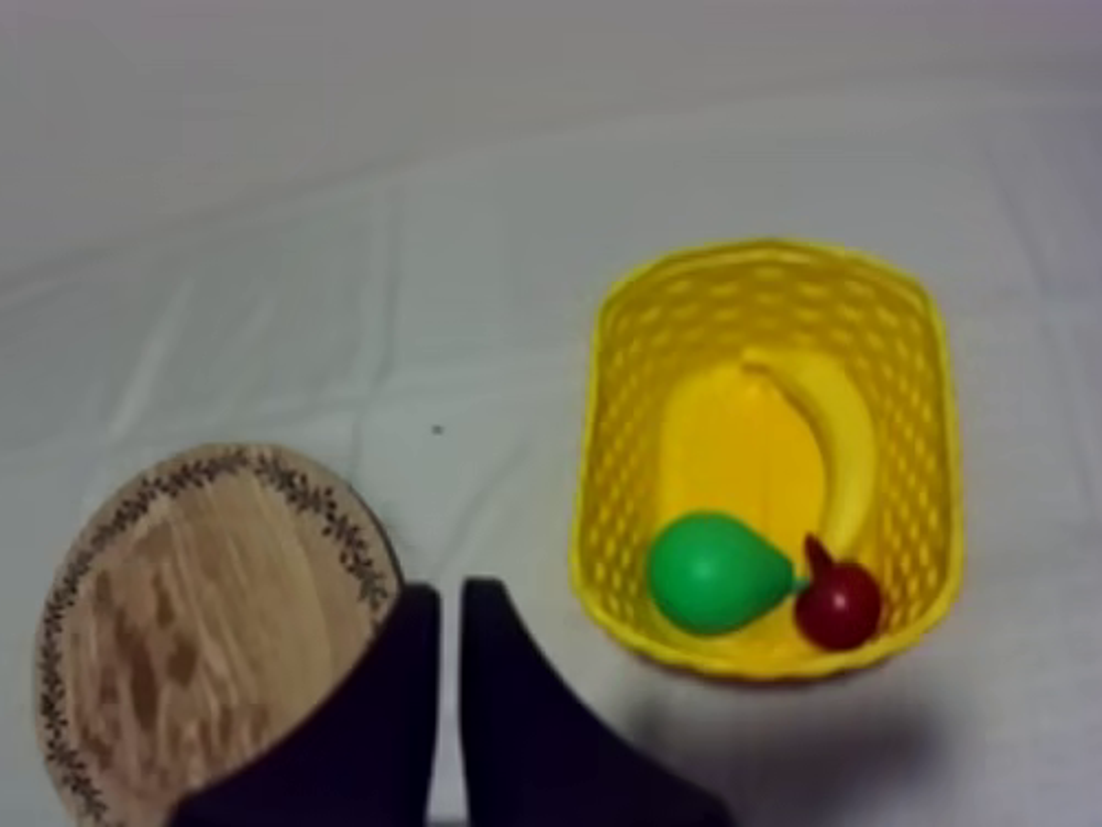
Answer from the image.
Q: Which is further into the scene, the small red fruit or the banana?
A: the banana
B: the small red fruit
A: A
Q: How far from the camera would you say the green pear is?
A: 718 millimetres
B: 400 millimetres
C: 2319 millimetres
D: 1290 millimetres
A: B
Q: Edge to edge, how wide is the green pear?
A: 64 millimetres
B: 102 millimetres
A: A
